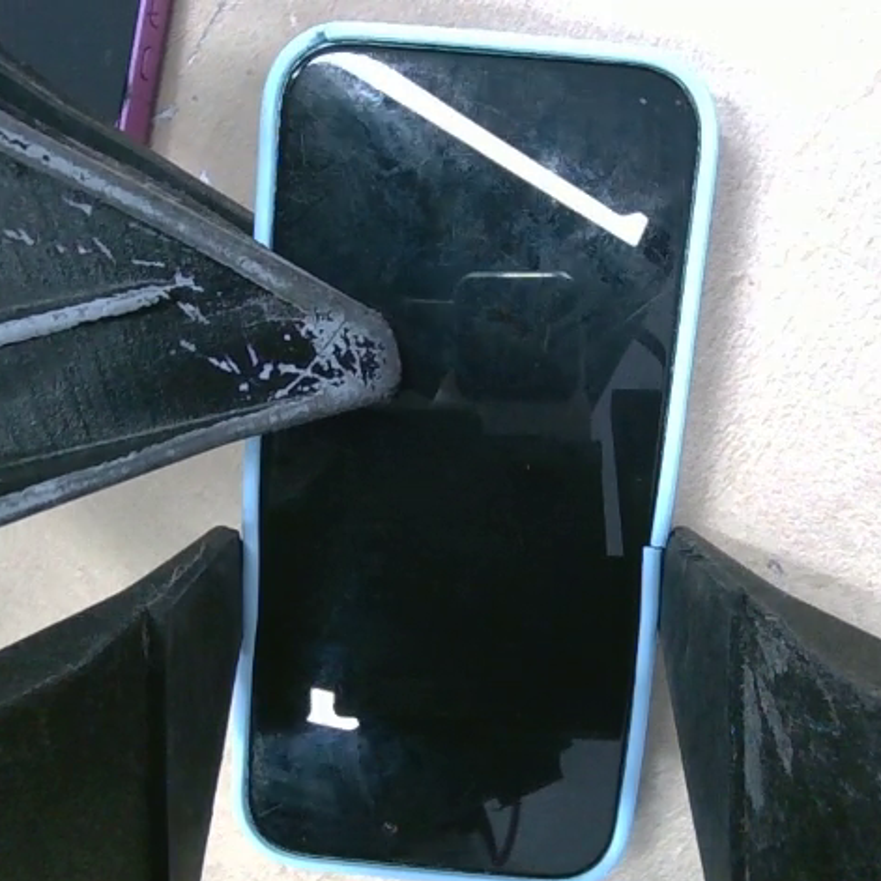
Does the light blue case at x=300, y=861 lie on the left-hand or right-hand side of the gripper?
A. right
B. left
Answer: B
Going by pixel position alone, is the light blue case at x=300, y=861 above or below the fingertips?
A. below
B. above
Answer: A
